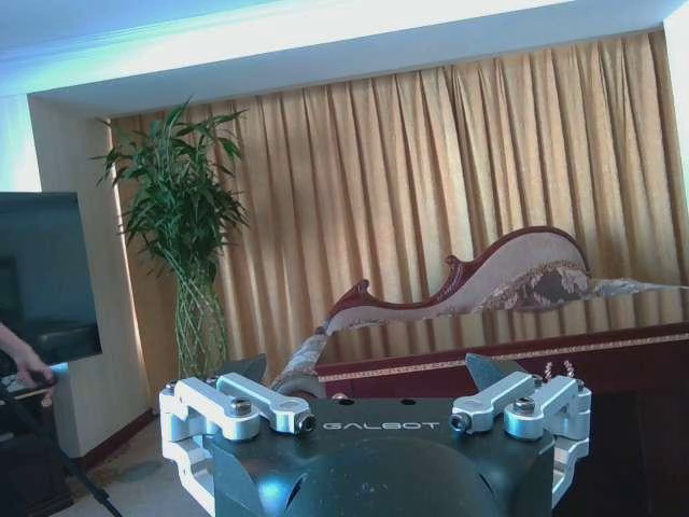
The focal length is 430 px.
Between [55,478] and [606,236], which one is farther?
[606,236]

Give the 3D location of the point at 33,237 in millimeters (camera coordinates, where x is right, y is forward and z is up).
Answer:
(-1672, 2249, 144)

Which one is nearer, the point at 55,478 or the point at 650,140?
the point at 55,478

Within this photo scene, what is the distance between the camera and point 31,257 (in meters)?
2.230

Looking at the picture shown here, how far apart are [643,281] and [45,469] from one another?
12.863 feet

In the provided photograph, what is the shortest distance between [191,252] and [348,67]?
156.7 centimetres

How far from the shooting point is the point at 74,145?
2.833 metres

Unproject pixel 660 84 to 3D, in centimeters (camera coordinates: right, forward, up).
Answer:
(226.6, 303.2, 129.7)

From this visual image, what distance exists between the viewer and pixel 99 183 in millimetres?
3038

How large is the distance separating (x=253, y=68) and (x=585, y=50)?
240.8 cm

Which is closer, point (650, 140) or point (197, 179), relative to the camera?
point (197, 179)

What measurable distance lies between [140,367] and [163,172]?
64.61 inches

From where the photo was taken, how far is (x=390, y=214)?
10.395 feet

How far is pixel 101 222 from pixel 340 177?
1.754 m

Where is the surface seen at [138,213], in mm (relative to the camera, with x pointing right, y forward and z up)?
(-1180, 2396, 287)

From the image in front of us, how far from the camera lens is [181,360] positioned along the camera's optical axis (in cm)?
251.3

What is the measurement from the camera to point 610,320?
1.102 metres

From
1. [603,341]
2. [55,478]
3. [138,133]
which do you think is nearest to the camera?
[603,341]

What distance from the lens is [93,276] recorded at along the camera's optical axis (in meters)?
2.841

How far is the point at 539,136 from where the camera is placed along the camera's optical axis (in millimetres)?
3134

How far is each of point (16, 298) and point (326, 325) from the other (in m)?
1.652

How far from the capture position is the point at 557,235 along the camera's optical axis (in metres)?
2.536

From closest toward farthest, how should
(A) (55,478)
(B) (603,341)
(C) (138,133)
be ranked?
(B) (603,341)
(A) (55,478)
(C) (138,133)
